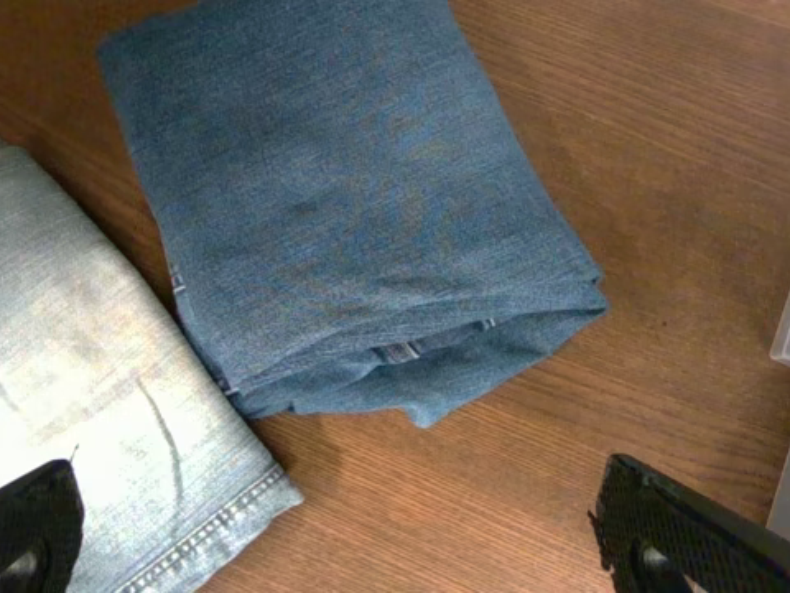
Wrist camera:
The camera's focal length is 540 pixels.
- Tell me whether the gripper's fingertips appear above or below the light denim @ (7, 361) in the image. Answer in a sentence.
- The gripper's fingertips appear below the light denim @ (7, 361) in the image.
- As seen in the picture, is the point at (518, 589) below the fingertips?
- Yes.
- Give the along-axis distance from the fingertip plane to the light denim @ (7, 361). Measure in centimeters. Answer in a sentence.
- In the gripper's forward direction, the gap from the tips to the light denim @ (7, 361) measures 14.6cm.
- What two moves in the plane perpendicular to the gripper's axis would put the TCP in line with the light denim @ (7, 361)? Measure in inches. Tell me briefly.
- Go 6.4in left and 2.7in down.
